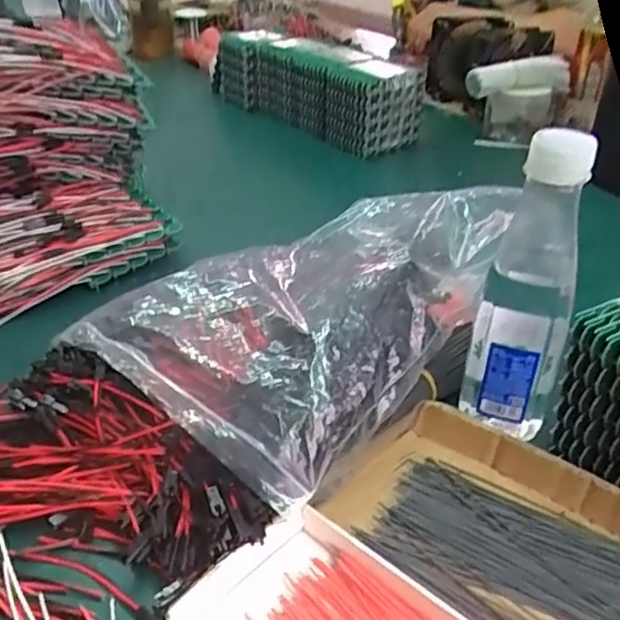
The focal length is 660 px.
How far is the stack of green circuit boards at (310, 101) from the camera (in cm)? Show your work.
Opposite edges: (217, 72), (422, 115)
Physical span ≈ 30.4 cm
Span in pixels = √((422 − 217)² + (115 − 72)²) = 209 px
Distance from the camera = focal length × physical span / span in pixels = 660 × 30.4 / 209 = 96.0 cm
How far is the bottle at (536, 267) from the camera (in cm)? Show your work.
Opposite edges: (561, 128), (504, 432)
Physical span ≈ 18.0 cm
Span in pixels = √((561 − 504)² + (432 − 128)²) = 309 px
Distance from the camera = focal length × physical span / span in pixels = 660 × 18.0 / 309 = 38.4 cm
